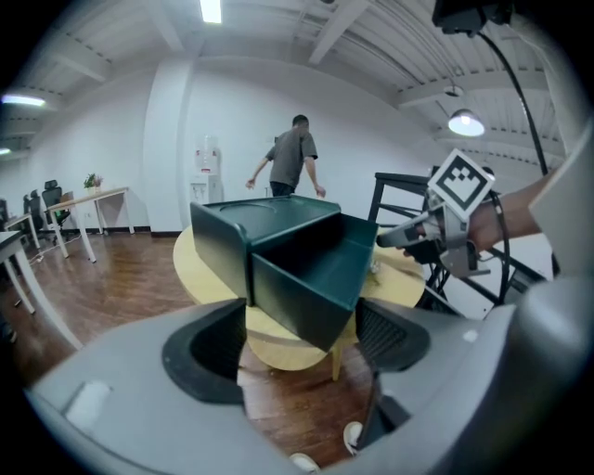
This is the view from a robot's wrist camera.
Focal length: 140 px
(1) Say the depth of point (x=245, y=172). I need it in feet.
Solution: 5.5 feet
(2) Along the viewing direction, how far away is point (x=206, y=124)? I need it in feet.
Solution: 4.1 feet
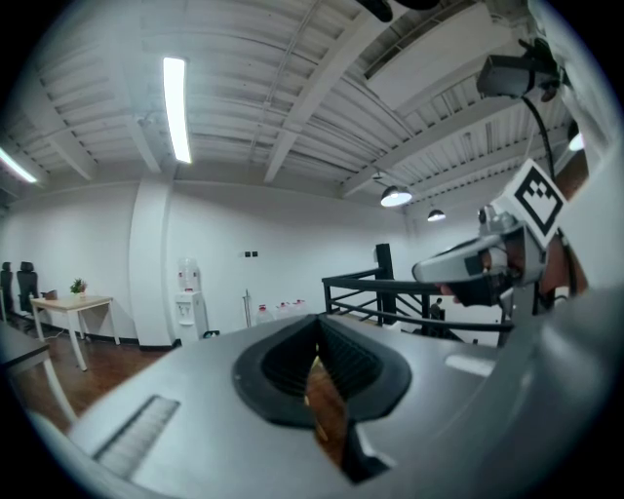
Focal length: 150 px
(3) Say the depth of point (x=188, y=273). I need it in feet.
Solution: 5.0 feet
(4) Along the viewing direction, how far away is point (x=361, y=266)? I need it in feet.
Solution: 11.0 feet
